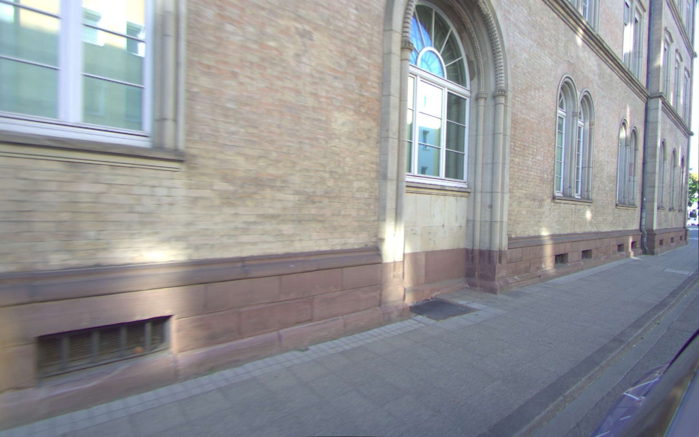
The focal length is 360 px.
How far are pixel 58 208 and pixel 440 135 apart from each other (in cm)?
519

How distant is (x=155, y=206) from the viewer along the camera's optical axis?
285 cm

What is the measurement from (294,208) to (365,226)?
1036 millimetres

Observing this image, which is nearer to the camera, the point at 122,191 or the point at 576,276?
the point at 122,191

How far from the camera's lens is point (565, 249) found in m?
8.39

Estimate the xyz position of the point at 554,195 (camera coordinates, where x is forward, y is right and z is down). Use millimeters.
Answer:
(8090, 4690, -404)

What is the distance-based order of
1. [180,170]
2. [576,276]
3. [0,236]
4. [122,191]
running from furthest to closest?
1. [576,276]
2. [180,170]
3. [122,191]
4. [0,236]

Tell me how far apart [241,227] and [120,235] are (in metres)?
0.95

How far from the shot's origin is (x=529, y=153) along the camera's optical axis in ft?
23.6

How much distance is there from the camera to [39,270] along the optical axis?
2.38 meters

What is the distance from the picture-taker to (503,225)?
6.43 m

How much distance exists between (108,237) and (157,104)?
1.06m

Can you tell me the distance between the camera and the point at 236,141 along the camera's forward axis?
3.24m

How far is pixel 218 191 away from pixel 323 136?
1296mm

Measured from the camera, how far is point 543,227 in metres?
7.77

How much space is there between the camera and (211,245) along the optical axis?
10.2 feet

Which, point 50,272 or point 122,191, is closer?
point 50,272

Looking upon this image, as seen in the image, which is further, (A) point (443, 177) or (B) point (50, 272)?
(A) point (443, 177)

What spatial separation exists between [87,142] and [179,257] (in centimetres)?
103

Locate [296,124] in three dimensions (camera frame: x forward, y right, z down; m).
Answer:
(3.67, -0.49, -0.88)

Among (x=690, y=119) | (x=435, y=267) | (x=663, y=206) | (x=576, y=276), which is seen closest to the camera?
(x=435, y=267)

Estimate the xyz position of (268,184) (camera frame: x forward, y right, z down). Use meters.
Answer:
(3.47, -0.73, -0.27)

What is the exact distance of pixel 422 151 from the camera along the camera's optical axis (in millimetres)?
6020
